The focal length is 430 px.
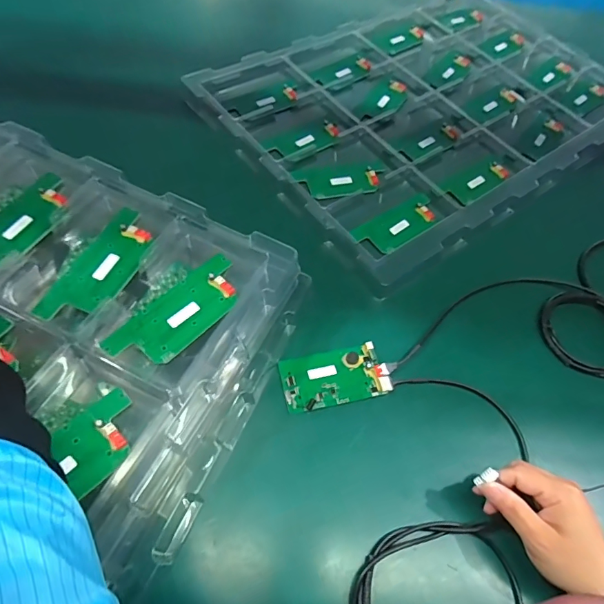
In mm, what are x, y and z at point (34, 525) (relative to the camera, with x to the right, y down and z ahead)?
(-118, 99, 191)

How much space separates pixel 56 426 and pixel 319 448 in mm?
233

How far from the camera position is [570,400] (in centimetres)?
46.2

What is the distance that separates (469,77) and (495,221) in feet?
1.083

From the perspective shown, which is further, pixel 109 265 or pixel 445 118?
pixel 445 118

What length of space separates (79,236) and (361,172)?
1.249 feet

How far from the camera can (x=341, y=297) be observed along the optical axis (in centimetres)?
51.8

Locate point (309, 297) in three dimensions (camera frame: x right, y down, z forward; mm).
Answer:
(10, -4, 516)

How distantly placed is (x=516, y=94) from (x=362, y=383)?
598 mm

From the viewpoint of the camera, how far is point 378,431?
43.3cm

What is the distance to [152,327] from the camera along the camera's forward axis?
0.388 m

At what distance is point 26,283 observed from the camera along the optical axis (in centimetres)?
41.9

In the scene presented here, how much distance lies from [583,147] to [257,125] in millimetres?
492

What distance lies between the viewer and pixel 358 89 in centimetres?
73.1

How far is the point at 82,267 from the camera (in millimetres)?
418

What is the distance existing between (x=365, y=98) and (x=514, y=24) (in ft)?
1.289

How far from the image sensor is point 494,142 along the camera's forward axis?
2.176ft

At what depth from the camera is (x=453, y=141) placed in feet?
2.211

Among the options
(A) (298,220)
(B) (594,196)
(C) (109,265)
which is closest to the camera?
(C) (109,265)

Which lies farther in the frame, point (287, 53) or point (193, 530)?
point (287, 53)

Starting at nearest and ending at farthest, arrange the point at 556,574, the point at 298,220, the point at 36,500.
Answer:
the point at 36,500 → the point at 556,574 → the point at 298,220

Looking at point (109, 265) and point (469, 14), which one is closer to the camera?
point (109, 265)

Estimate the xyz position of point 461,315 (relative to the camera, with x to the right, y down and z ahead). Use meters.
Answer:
(0.192, 0.017, 0.510)
